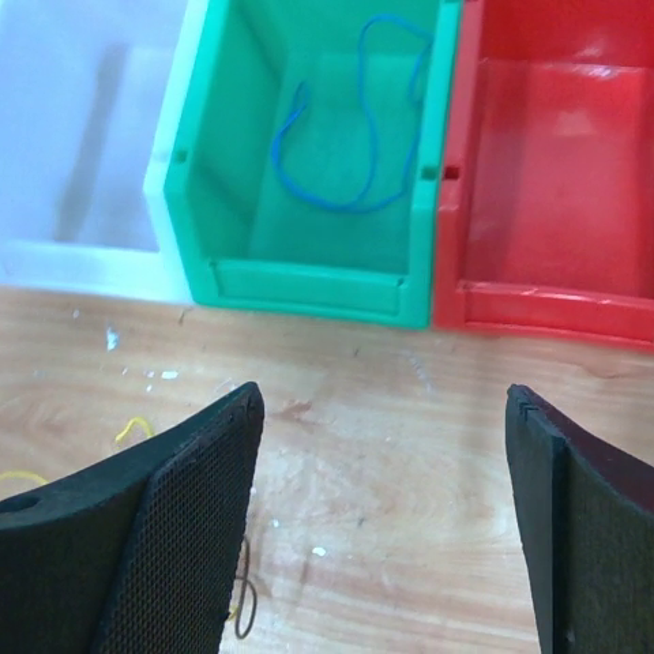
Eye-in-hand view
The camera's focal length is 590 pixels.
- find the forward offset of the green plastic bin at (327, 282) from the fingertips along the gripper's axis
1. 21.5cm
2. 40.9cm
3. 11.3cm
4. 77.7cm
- 3
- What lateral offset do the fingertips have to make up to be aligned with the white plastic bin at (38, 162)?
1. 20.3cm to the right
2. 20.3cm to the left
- 2
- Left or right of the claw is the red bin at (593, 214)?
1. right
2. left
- 1
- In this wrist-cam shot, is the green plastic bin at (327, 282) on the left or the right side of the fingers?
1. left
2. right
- 1
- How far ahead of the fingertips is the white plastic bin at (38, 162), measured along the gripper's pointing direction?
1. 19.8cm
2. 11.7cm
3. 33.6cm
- 1
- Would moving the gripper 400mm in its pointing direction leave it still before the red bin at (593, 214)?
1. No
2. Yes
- 1
